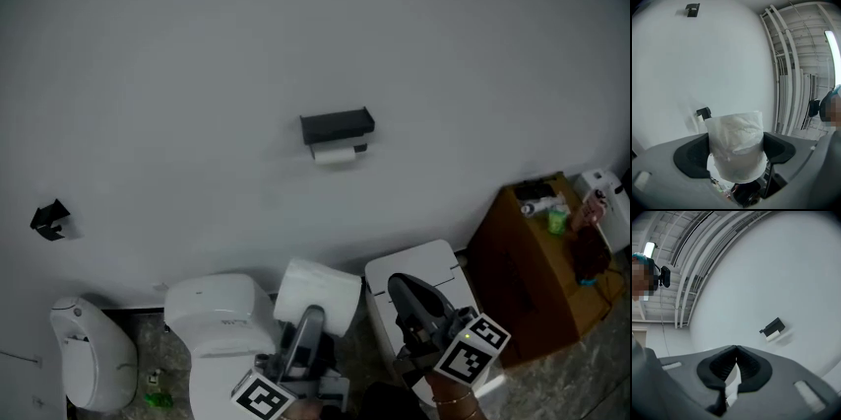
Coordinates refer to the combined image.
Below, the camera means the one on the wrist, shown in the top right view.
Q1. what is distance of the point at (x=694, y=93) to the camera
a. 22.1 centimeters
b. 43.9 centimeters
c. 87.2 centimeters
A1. b.

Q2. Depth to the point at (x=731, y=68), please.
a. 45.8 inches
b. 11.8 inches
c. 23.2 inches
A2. c.

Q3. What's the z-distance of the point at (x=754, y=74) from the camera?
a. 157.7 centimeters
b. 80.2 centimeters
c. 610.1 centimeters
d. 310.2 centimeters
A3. b.

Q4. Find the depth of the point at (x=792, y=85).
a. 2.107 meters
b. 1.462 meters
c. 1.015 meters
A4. c.

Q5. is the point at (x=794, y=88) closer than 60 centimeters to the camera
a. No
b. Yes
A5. a.

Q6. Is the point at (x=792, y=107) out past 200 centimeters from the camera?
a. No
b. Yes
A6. a.

